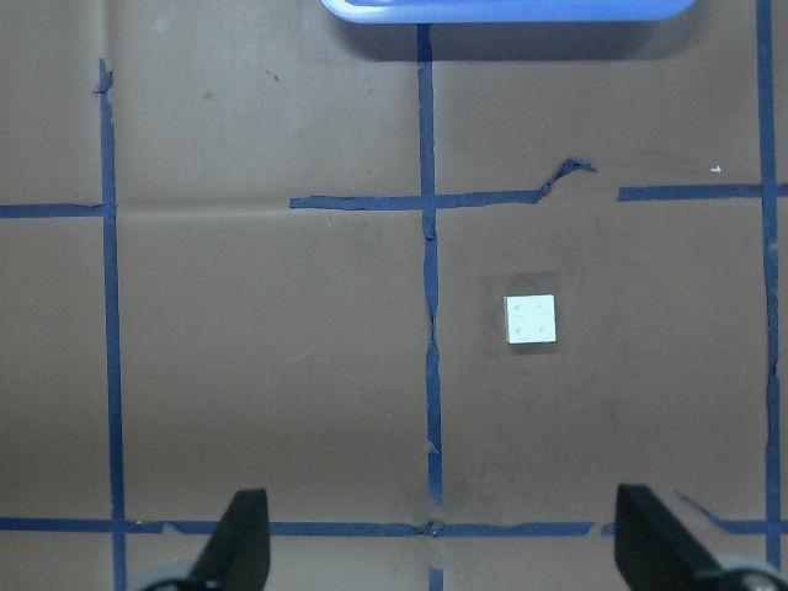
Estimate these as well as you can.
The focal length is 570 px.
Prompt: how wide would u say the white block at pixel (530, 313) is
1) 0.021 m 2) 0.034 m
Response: 2

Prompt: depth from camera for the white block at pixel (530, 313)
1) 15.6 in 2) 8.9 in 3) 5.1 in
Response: 1

